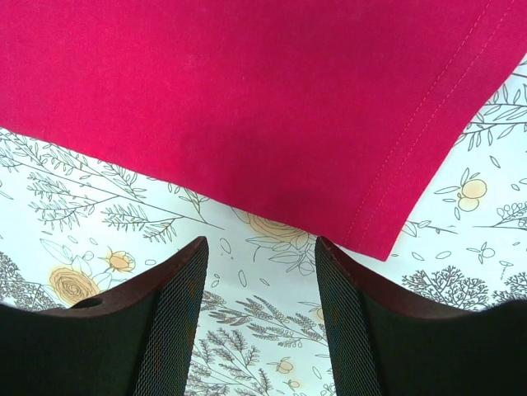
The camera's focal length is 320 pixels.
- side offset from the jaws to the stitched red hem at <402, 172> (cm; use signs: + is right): +6.4
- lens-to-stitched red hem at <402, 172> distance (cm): 14.6
